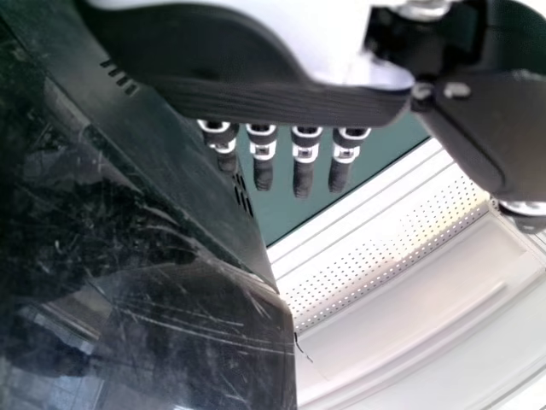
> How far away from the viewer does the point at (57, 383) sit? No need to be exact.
74 mm
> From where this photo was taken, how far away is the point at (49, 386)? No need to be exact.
72 mm
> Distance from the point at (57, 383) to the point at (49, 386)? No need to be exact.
3 mm
